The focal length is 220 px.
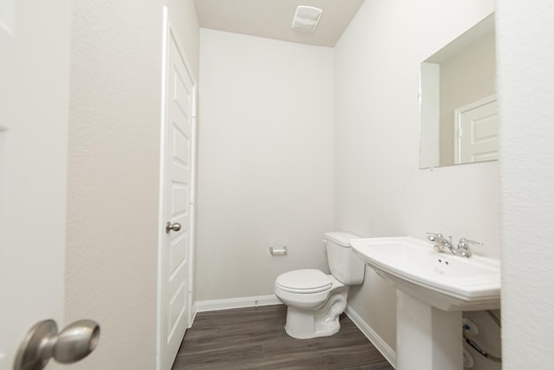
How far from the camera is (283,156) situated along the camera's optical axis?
2127mm

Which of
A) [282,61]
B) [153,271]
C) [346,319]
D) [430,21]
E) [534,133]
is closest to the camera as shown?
[534,133]

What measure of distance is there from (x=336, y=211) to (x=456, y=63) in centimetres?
139

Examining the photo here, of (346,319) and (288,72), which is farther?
(288,72)

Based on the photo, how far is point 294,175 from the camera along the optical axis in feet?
7.03

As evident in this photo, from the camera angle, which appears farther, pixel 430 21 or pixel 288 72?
pixel 288 72

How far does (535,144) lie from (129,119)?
44.1 inches

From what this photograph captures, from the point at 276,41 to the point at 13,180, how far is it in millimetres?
2363

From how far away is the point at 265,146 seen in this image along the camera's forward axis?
210cm

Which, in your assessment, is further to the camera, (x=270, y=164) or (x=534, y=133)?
(x=270, y=164)

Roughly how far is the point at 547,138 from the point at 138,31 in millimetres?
1225

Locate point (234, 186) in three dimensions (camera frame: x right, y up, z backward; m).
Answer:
(-0.40, -0.02, -2.03)

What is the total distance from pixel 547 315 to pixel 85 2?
125 centimetres

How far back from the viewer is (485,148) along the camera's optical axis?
2.97ft

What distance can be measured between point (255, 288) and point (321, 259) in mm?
679

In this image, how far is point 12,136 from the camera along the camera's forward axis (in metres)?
0.24

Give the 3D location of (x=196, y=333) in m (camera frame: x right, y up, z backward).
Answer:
(-0.61, -1.12, -1.61)

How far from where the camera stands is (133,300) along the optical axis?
78 centimetres

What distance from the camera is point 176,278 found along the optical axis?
1333 mm

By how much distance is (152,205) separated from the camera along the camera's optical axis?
3.13 feet

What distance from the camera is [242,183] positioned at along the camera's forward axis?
2046 mm

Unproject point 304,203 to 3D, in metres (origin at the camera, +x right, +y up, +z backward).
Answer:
(0.27, -0.18, -2.15)

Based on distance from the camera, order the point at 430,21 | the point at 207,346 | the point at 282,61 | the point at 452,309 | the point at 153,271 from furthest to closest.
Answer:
the point at 282,61, the point at 207,346, the point at 430,21, the point at 153,271, the point at 452,309
